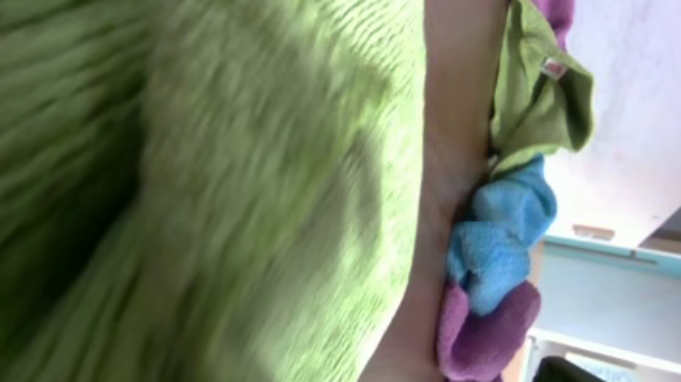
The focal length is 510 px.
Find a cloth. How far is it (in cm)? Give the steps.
Pixel: (486, 236)
Edges: (470, 212), (529, 247)
Span in pixels = sqrt((529 - 470)**2 + (247 - 212)**2) = 69 px
True span ~ 5.7 cm
Distance from the camera = focal length * true span / span in pixels = 510 * 5.7 / 69 = 42.1 cm
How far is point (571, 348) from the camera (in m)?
3.120
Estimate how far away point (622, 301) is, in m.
2.957
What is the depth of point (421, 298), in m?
0.368
